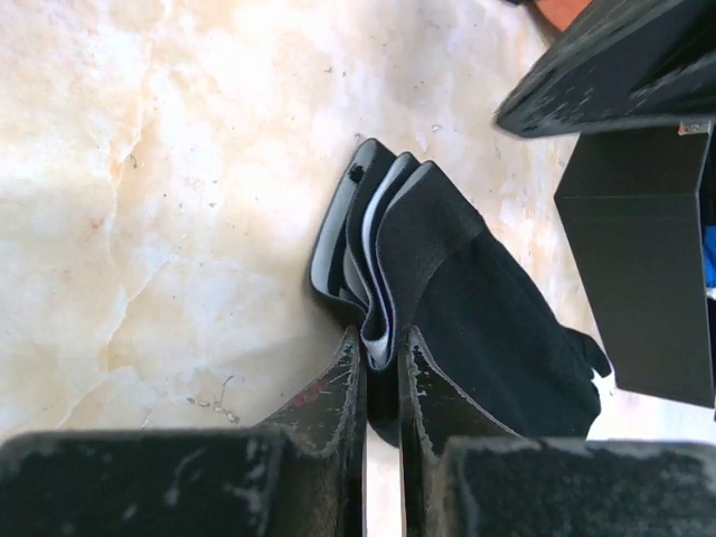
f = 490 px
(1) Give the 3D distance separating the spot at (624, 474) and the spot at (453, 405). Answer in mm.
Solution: About 56 millimetres.
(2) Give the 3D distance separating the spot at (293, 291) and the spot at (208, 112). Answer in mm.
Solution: About 55 millimetres.
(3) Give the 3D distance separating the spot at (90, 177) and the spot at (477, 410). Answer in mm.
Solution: About 92 millimetres.
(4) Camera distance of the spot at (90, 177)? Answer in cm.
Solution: 10.7 centimetres from the camera.
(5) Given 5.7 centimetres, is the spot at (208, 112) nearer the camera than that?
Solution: nope
